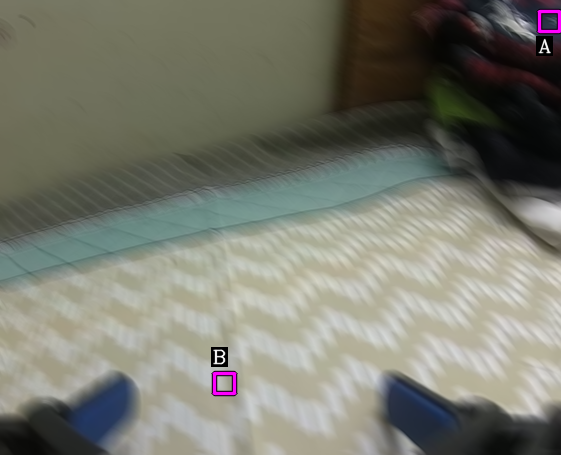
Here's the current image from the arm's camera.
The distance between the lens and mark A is 25.1 centimeters.
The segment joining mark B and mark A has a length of 38.0 centimeters.
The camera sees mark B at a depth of 17.4 centimeters.
